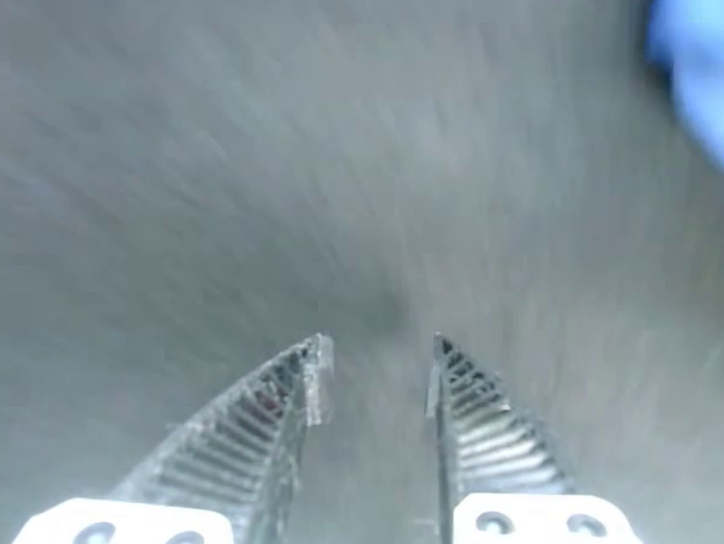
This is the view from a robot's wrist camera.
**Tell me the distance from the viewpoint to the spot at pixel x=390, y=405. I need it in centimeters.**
14.9cm

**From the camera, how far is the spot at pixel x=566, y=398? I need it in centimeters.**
15.1cm

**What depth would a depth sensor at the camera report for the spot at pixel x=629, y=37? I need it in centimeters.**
15.2cm

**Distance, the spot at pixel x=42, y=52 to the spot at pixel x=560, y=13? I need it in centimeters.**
14.2cm

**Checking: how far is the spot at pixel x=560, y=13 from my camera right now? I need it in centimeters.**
15.1cm

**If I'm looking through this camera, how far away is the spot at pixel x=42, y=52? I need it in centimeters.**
14.6cm

